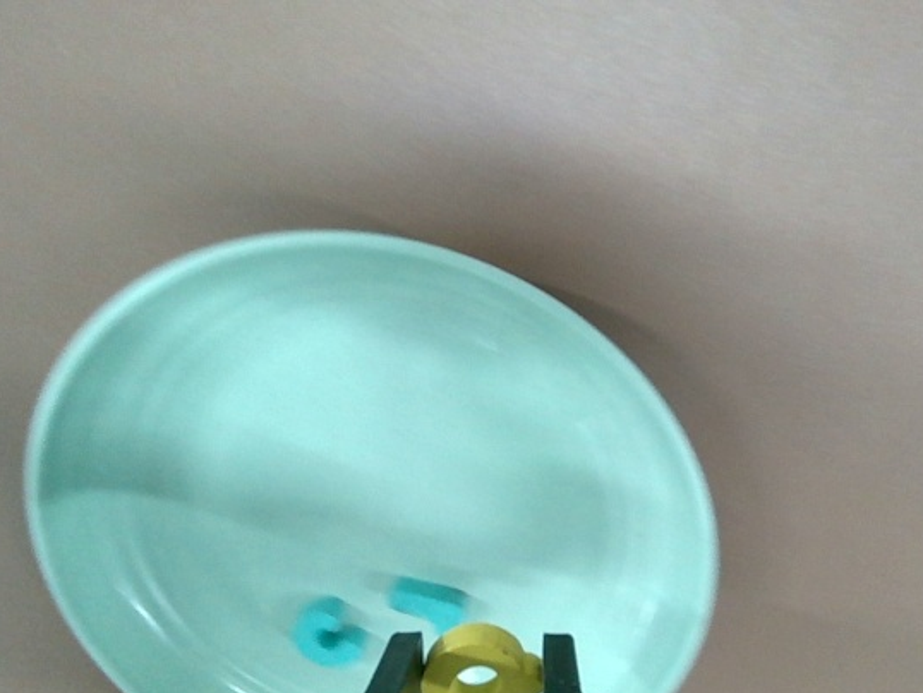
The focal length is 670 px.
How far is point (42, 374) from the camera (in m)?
0.200
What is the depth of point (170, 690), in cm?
22.1
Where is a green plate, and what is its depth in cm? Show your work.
Position in the image: (225, 393)
Opposite edges: (25, 507), (695, 459)
Apparent size = √((695 - 25)² + (507 - 459)²) = 672 px
Physical size ≈ 18.6 cm
Depth = focal length × physical size / apparent size = 670 × 18.6 / 672 = 18.5 cm
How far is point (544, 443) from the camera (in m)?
0.196
